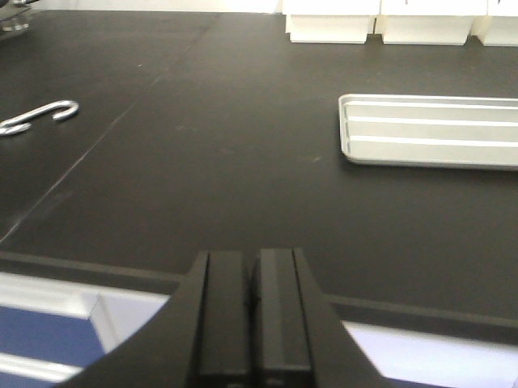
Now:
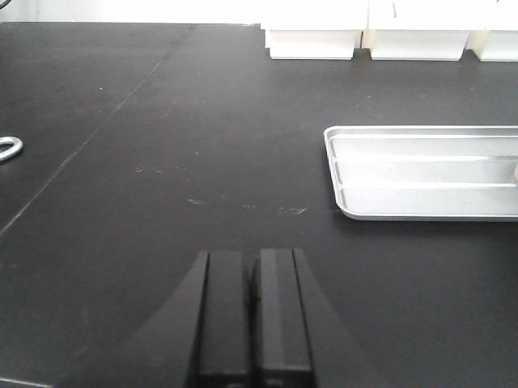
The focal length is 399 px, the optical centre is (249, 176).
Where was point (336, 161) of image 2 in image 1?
[346, 121]
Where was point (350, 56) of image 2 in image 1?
[363, 41]
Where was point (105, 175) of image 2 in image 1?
[150, 131]
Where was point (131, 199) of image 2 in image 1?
[173, 148]
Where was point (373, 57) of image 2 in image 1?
[385, 42]
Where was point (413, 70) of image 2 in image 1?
[422, 53]
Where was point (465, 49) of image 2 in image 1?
[470, 35]
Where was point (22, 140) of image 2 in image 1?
[78, 103]
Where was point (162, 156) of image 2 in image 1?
[197, 118]
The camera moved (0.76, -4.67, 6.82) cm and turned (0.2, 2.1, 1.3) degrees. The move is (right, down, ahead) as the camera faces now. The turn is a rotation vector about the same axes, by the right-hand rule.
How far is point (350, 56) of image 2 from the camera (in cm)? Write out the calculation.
Same point in image 1: (363, 41)
Lens distortion: small
Corrected for the turn = (363, 41) rotated by (-0.2, -2.1, -1.3) degrees = (344, 41)
Disparity in y = 41 - 56 = -15 px
Pixels from centre = 41 - 176 = -135 px
Depth = (focal length · move down - pixels from centre · move ahead) / disparity = (399 · (-4.67) - (-135) · 6.82) / (-15) = (-1863.33 - (-920.7)) / (-15) = -942.63 / (-15) = 62.8 cm
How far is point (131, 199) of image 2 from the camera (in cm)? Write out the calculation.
Same point in image 1: (173, 148)
Lens distortion: small
Corrected for the turn = (173, 148) rotated by (-0.2, -2.1, -1.3) degrees = (157, 151)
Disparity in y = 151 - 199 = -48 px
Pixels from centre = 151 - 176 = -25 px
Depth = (focal length · move down - pixels from centre · move ahead) / disparity = (399 · (-4.67) - (-25) · 6.82) / (-48) = (-1863.33 - (-170.5)) / (-48) = -1692.83 / (-48) = 35.3 cm
